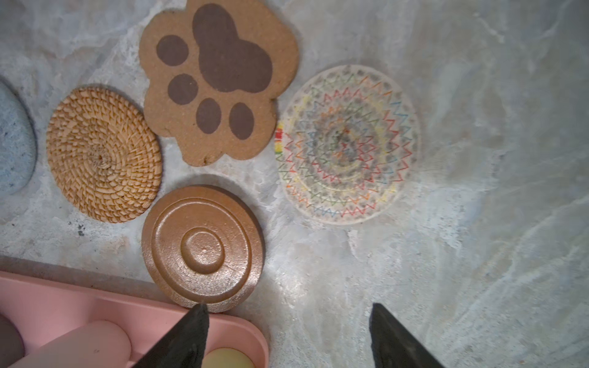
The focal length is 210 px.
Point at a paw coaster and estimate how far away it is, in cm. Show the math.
Position in the image: (219, 51)
Endpoints: (149, 86), (295, 74)
Size in the image = √((295 - 149)² + (86 - 74)²) = 146 px
Real size ≈ 11.6 cm
Distance from the camera = focal length × real size / size in the image = 210 × 11.6 / 146 = 16.7 cm
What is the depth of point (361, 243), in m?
0.175
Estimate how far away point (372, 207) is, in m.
0.162
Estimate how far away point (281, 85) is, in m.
0.155
